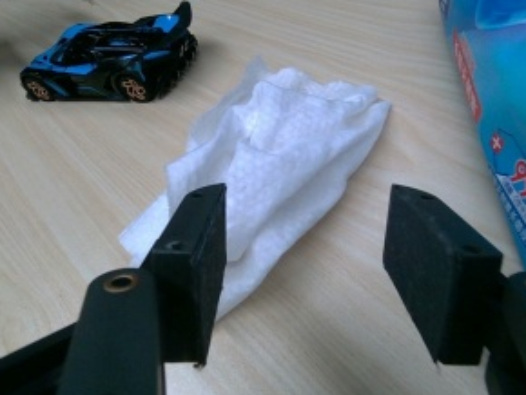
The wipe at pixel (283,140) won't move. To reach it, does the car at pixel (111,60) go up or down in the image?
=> Down.
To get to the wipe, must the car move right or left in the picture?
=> Right.
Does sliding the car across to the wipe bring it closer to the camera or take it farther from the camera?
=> Closer.
